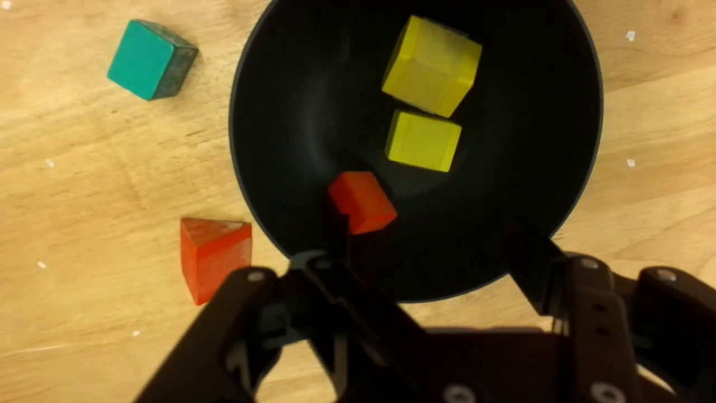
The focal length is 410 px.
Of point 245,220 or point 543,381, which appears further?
point 245,220

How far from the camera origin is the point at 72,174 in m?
0.256

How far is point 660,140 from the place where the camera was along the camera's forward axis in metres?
0.258

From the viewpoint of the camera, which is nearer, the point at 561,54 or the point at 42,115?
the point at 561,54

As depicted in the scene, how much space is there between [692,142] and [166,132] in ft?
1.072

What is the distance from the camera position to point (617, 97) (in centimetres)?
24.8

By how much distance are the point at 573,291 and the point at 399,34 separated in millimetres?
177

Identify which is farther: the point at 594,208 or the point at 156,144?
the point at 594,208

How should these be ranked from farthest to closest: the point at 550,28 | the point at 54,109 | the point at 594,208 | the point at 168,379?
1. the point at 594,208
2. the point at 54,109
3. the point at 550,28
4. the point at 168,379

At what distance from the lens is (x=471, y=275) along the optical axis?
0.721 ft

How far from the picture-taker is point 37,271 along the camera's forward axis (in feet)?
0.909

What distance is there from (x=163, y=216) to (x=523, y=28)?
0.774 ft

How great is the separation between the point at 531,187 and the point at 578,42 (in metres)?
0.076

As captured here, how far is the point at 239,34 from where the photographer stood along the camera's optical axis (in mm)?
232

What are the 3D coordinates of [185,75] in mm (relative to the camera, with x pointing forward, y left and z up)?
(238, 101, 74)

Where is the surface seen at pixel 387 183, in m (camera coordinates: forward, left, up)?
(0.259, -0.018, 0.013)

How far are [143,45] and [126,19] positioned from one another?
0.142 ft

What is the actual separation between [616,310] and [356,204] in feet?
0.485

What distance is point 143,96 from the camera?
0.209 metres

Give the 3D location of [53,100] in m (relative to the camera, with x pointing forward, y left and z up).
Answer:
(0.241, 0.180, 0.061)

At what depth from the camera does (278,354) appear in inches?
4.66

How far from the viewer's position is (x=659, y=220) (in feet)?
0.904

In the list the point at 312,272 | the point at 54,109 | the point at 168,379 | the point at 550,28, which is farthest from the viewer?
the point at 54,109
